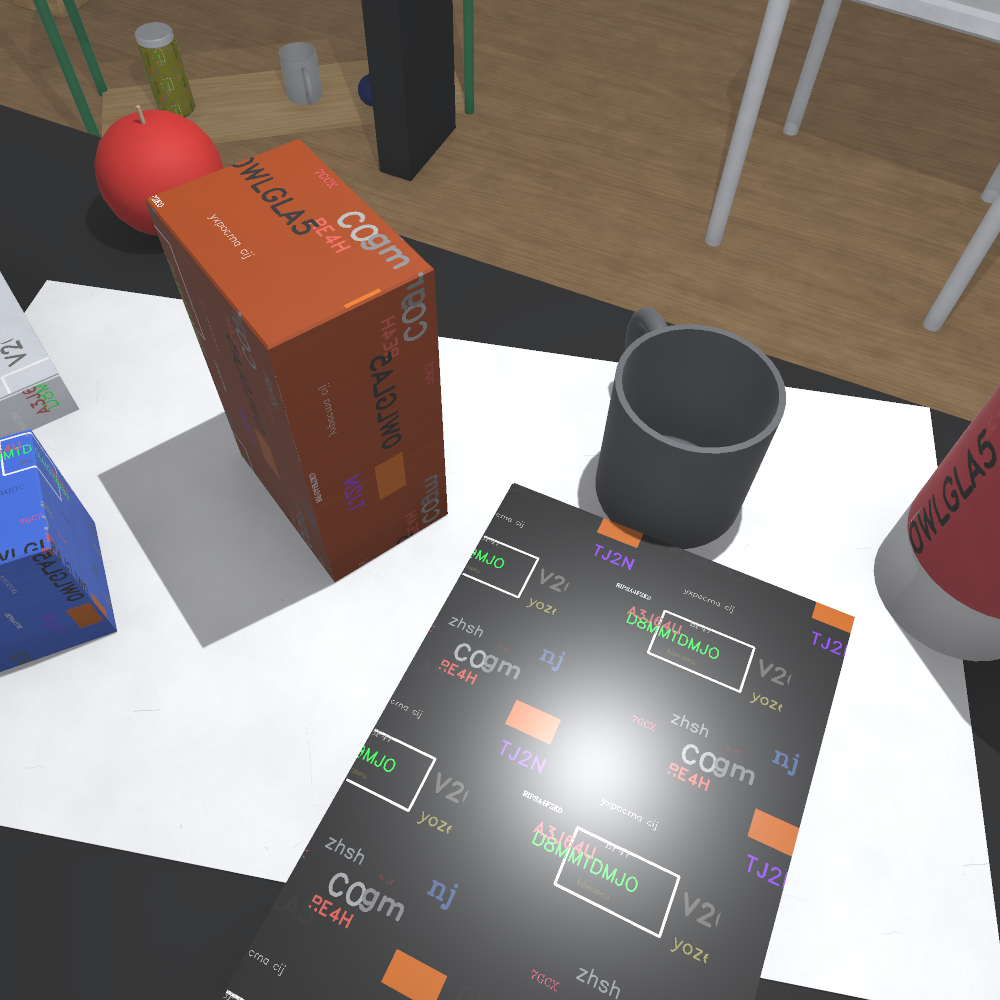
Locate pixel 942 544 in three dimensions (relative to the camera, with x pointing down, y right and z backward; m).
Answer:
(0.018, 0.183, -0.357)

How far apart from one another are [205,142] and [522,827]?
424 millimetres

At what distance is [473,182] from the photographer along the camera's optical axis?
1568 millimetres

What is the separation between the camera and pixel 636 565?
15.59 inches

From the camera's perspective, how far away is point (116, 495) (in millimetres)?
433

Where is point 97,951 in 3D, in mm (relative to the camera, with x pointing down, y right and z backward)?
(168, -149, -321)

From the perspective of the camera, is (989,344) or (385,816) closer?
(385,816)

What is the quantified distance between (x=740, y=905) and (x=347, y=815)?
0.150 m

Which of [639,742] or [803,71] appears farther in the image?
[803,71]

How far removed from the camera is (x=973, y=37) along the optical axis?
1.886 meters

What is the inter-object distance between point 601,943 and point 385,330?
232 millimetres

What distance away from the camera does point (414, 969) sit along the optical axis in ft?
0.994

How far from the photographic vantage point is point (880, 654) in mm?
393

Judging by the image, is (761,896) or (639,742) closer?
(761,896)

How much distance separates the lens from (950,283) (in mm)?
1309

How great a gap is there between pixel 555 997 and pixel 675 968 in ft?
0.143

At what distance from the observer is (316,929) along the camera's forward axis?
31.0 centimetres

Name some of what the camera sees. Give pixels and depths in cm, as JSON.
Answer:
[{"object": "mug", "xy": [692, 408], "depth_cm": 44.1}]
